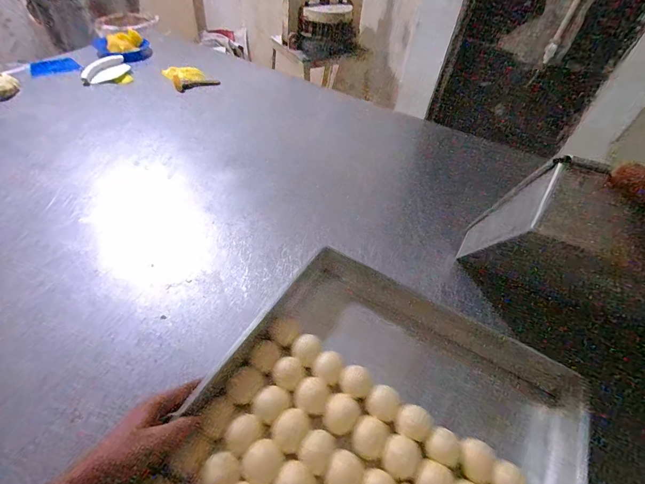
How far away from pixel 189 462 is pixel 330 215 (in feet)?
1.562

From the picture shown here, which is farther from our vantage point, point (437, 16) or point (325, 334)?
point (437, 16)

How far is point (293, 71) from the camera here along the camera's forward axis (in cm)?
183.3

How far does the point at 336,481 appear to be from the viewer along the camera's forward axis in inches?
14.64

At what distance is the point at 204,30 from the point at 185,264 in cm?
249.7

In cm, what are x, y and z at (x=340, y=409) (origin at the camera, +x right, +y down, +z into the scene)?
(2.3, 21.5, 42.6)

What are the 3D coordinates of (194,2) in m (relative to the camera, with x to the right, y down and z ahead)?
(-0.895, -1.670, 2.316)

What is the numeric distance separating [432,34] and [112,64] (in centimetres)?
161.6

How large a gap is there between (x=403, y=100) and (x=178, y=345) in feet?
6.543

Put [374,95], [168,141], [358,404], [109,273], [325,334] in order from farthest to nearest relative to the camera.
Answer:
1. [374,95]
2. [168,141]
3. [109,273]
4. [325,334]
5. [358,404]

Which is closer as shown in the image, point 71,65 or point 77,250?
point 77,250

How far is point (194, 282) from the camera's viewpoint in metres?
0.548

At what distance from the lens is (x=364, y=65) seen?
196.6cm

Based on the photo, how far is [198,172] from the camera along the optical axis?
745 millimetres

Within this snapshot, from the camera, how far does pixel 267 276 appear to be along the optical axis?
22.52 inches

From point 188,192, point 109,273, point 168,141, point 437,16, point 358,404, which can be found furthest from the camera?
point 437,16

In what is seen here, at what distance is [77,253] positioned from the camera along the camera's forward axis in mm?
561

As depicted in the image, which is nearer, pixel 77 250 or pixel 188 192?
pixel 77 250

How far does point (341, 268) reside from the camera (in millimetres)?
544

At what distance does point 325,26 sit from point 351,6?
16.4cm

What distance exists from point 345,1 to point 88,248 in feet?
5.763

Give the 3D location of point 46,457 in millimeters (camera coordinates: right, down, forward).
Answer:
(-312, 244, 376)

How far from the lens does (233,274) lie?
22.27 inches
